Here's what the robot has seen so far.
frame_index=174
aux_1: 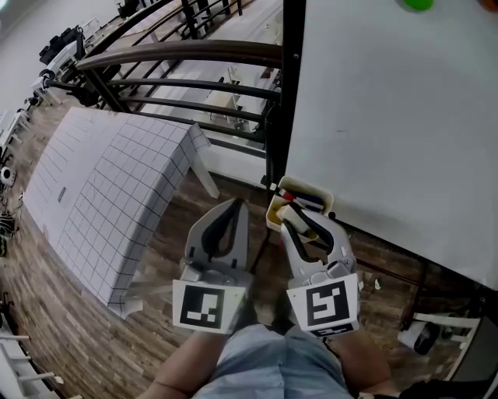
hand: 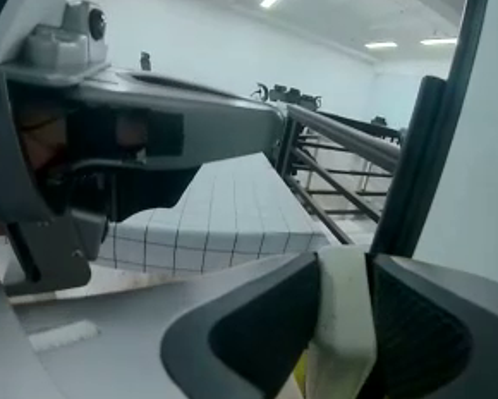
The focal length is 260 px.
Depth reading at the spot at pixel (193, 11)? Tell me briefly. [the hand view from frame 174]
I'd say 5292 millimetres.
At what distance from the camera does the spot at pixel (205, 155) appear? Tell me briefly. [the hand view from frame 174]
Around 130 millimetres.
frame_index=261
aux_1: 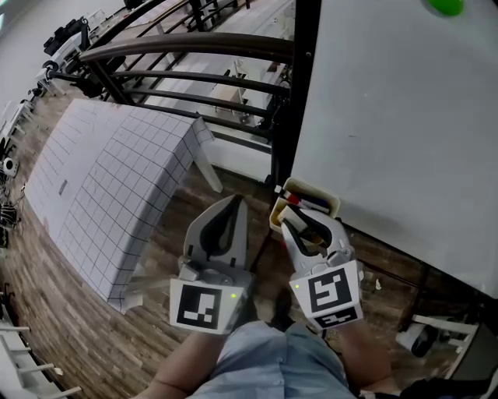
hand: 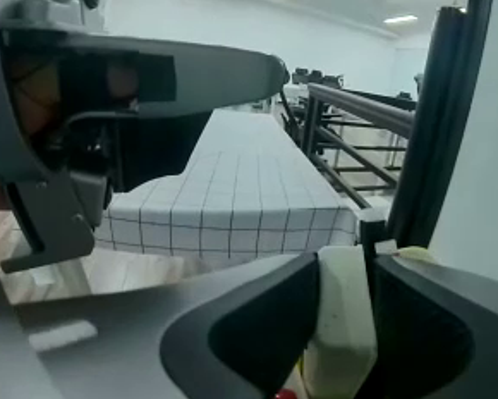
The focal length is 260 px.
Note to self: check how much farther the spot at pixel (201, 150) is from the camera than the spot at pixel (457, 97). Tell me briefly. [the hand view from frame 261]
Estimated 894 millimetres.
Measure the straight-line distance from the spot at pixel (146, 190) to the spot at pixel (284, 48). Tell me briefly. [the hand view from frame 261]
Around 5811 millimetres.
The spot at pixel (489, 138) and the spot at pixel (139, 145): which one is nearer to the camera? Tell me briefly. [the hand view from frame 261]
The spot at pixel (489, 138) is closer.
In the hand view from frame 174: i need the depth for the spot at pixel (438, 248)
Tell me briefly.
It's about 153 millimetres away.
